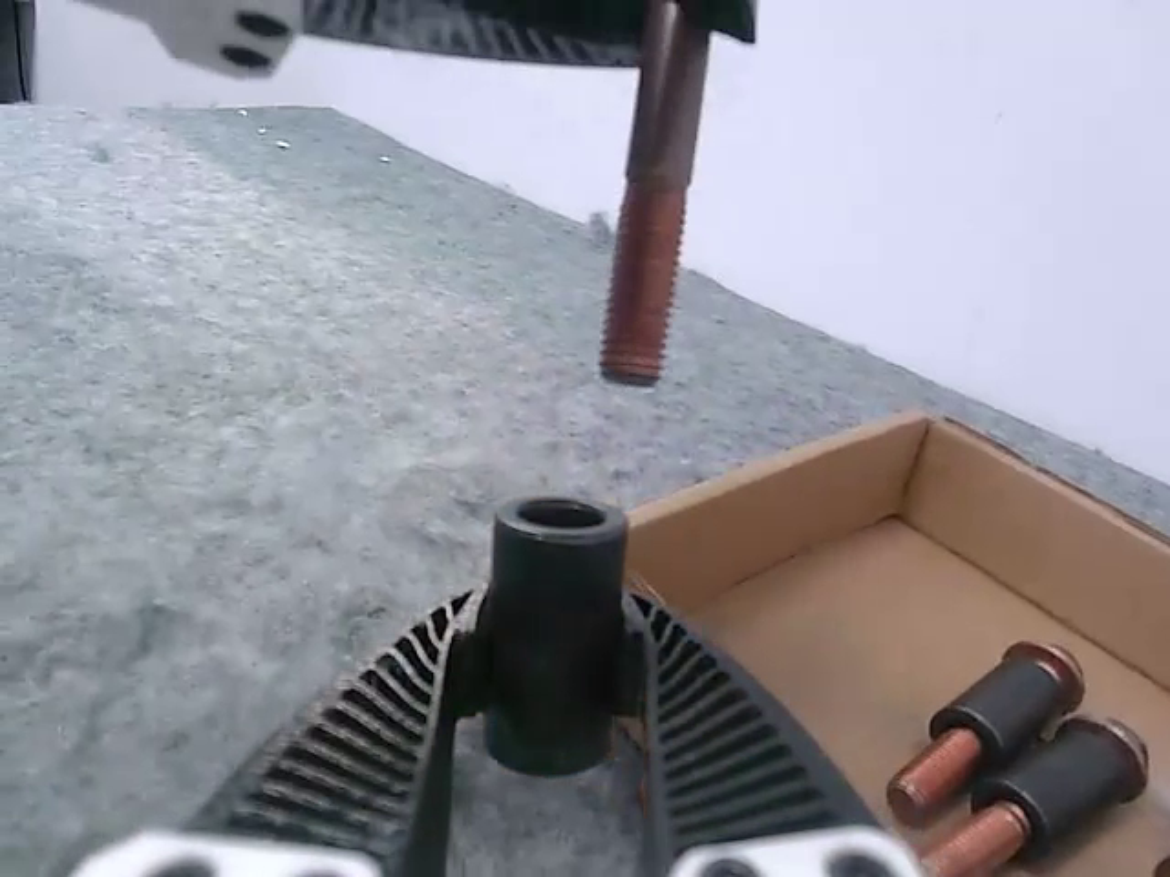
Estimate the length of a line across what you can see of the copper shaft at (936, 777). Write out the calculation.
Real span ≈ 1.2 cm
Endpoints: (918, 757), (954, 796)
Apparent span = √((954 - 918)² + (796 - 757)²) = 53 px
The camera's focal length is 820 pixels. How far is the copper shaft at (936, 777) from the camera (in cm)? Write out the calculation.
Distance = focal length × real span / apparent span = 820 × 1.2 / 53 = 18.6 cm
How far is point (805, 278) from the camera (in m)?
0.463
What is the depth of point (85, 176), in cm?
41.0
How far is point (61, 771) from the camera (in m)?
0.147
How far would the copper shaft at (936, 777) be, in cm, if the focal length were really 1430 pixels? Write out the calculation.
Distance = focal length × real span / apparent span = 1430 × 1.2 / 53 = 32.4 cm
